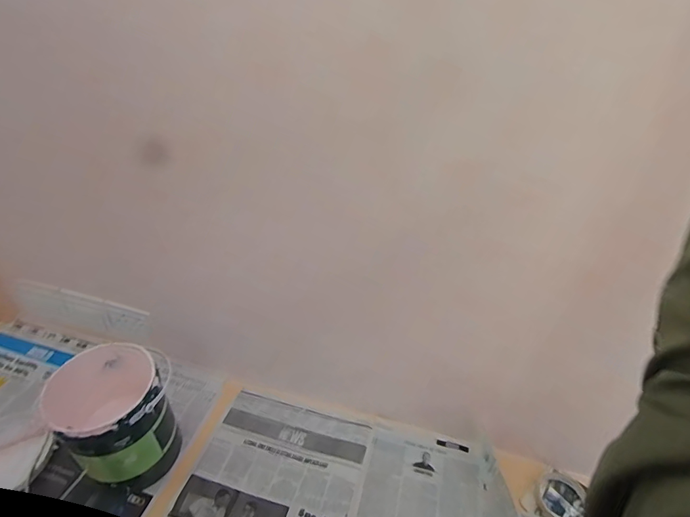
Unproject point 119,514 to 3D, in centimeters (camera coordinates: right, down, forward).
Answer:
(-38.5, 43.7, 73.4)

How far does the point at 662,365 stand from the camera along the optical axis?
0.808ft

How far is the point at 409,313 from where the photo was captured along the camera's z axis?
2.654ft

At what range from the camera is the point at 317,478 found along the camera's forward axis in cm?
77.8

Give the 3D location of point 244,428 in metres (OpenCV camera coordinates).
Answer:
(-0.201, 0.340, 0.860)

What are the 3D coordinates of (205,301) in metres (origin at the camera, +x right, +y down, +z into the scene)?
(-0.297, 0.092, 0.917)

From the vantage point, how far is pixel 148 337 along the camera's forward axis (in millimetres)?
968

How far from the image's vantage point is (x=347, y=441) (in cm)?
83.2

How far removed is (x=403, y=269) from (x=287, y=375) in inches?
13.30

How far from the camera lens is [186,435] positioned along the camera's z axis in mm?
857

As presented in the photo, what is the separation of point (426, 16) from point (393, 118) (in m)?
0.147

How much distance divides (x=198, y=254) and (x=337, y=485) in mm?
511

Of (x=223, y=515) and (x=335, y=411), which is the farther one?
(x=335, y=411)

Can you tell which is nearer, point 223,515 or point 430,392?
point 223,515

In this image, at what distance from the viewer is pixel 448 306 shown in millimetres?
813

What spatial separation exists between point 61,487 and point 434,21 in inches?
38.73

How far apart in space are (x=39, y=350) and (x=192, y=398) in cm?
41.2

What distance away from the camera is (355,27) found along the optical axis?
23.83 inches

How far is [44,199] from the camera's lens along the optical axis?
2.783 ft

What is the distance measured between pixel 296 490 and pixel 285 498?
2.3cm
